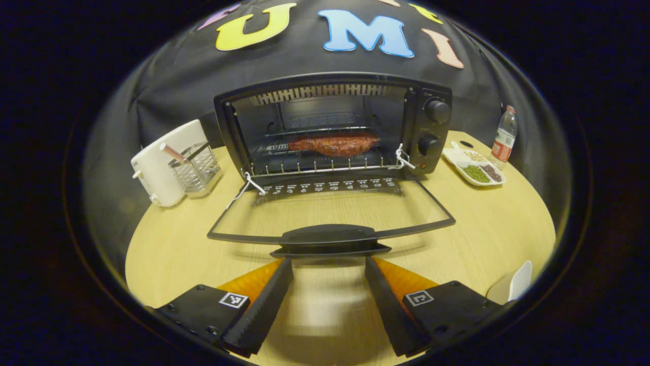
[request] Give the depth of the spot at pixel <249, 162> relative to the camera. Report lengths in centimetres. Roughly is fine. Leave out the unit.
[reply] 25
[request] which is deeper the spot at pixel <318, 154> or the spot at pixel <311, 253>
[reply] spot at pixel <318, 154>
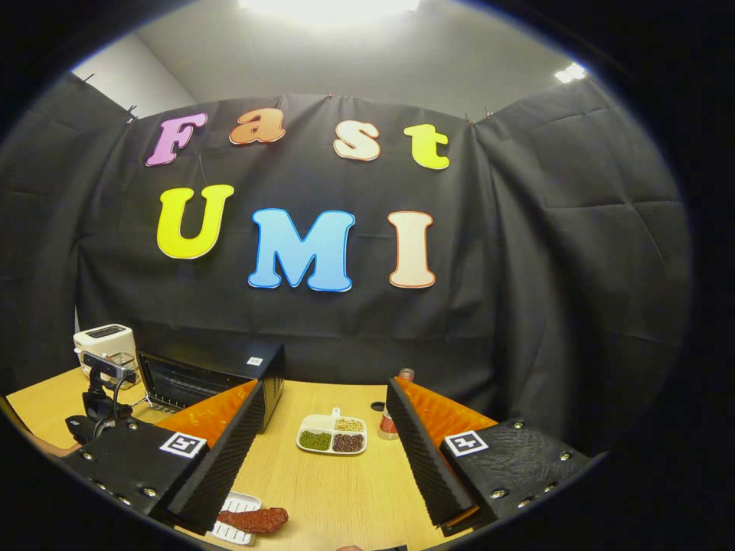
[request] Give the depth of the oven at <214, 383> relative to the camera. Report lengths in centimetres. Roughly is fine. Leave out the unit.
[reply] 37
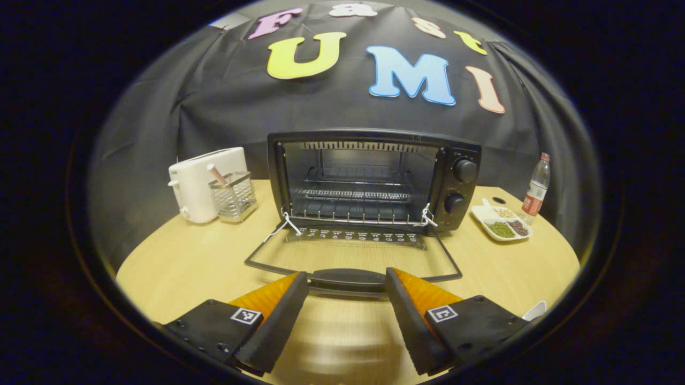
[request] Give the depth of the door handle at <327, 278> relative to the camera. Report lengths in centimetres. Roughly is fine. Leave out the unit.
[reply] 17
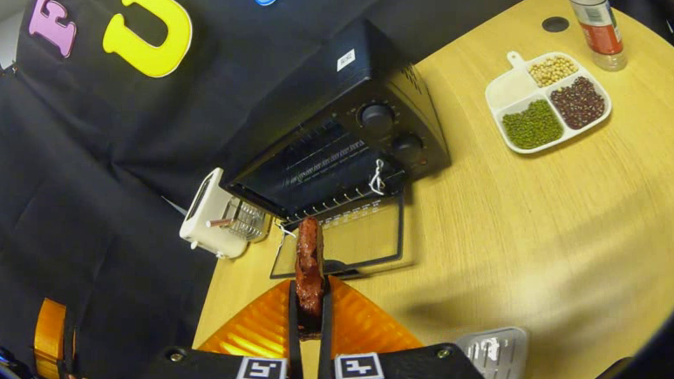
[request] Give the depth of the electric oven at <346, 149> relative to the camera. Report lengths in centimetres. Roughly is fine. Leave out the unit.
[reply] 48
